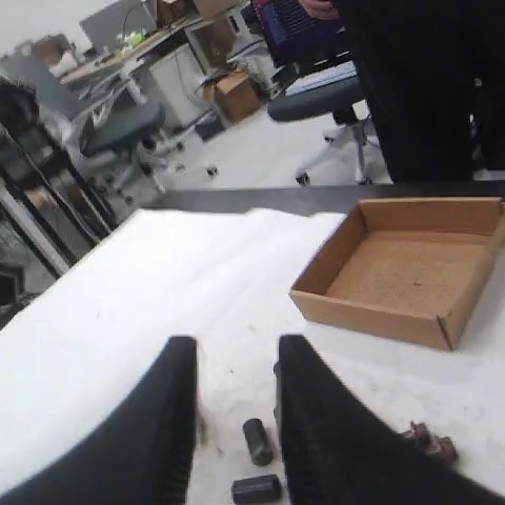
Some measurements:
Wider than 60 mm? I mean the cardboard box at x=403, y=268. Format: JSON
Answer:
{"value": true}
